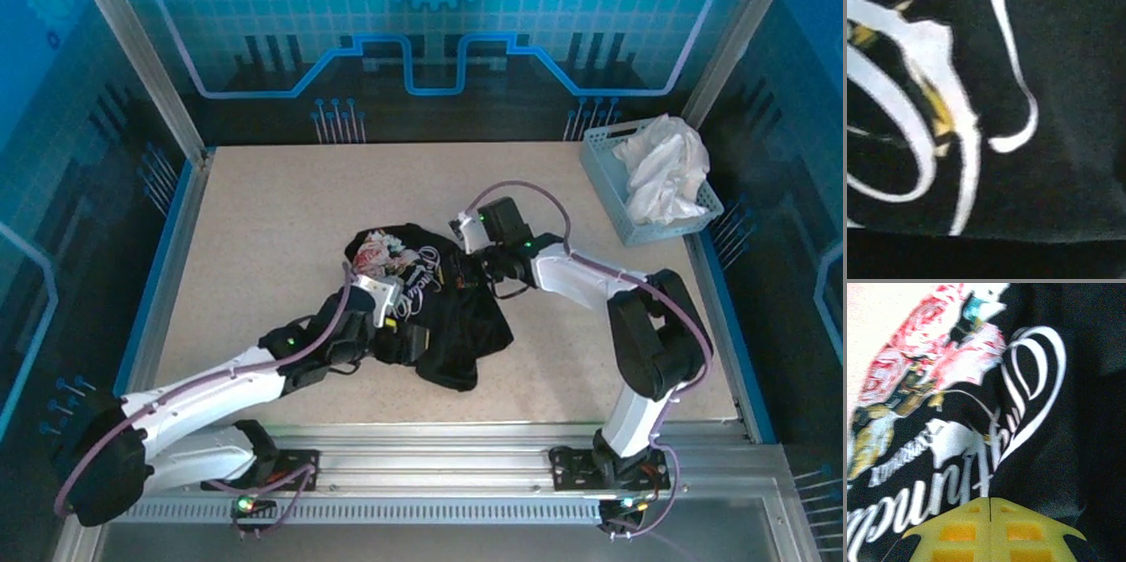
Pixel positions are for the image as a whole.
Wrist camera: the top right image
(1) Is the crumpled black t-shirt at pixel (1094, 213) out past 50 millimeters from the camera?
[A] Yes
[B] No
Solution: A
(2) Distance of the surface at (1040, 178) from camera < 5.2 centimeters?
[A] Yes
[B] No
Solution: B
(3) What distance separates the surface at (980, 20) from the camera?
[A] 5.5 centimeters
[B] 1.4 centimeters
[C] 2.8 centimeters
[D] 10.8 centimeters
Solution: D
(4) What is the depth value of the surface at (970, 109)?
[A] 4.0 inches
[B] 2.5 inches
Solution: A
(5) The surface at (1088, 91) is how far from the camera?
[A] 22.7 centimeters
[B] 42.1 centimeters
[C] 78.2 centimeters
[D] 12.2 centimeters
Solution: D
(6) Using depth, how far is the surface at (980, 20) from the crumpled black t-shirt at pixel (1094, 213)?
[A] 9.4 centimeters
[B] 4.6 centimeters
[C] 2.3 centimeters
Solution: B
